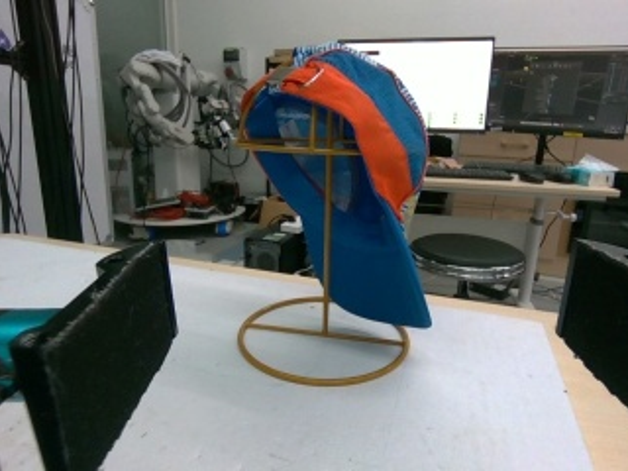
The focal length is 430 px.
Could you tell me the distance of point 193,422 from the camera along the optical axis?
0.935ft

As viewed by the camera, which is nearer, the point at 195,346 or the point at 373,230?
the point at 373,230

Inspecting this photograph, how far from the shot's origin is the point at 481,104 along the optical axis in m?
1.646

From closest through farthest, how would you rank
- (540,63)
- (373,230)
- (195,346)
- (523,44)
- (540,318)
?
1. (373,230)
2. (195,346)
3. (540,318)
4. (540,63)
5. (523,44)

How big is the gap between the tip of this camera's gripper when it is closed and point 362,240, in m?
0.246

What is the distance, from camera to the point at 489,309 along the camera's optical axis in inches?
18.41

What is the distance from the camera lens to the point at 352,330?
41.3cm

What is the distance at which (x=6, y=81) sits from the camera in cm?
134.3

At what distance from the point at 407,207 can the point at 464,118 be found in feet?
4.939

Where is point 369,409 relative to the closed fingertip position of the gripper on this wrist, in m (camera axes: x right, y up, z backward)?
(0.029, -0.117, -0.189)

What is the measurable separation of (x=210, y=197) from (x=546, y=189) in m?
2.416

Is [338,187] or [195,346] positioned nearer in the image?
[338,187]

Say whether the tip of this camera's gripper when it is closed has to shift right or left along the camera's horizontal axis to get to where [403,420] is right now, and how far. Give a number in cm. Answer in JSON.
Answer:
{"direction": "right", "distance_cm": 5.1}

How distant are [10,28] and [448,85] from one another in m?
1.745

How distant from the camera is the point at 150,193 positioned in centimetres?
306.7

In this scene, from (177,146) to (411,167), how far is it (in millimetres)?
2801

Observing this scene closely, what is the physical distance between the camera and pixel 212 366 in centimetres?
35.0

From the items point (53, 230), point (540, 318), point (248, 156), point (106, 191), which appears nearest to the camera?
point (540, 318)

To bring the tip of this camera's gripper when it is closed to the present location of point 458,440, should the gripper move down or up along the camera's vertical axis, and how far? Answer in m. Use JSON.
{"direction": "down", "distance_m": 0.127}

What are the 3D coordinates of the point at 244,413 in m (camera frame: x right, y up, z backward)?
(-0.048, -0.123, -0.296)

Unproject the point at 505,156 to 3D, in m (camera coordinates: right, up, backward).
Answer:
(1.052, 0.437, -2.319)

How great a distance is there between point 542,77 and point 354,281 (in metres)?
1.619

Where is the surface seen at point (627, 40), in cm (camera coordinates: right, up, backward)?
(181.7, 113.4, -242.6)

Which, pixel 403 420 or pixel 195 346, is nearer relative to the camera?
pixel 403 420

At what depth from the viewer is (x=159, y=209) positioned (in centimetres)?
292.7

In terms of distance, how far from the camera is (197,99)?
3.128 m

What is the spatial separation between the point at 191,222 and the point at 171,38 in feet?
5.435
